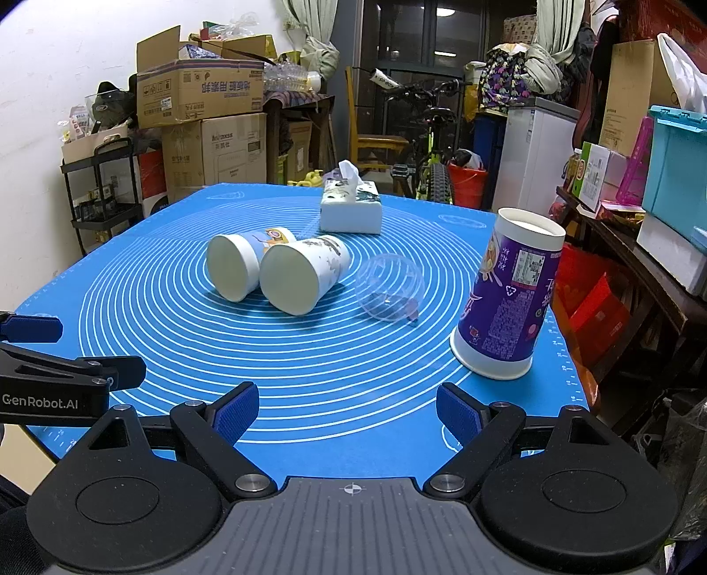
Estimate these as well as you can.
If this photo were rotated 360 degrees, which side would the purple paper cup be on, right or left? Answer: right
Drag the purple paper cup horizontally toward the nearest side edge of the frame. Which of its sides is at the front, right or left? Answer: right
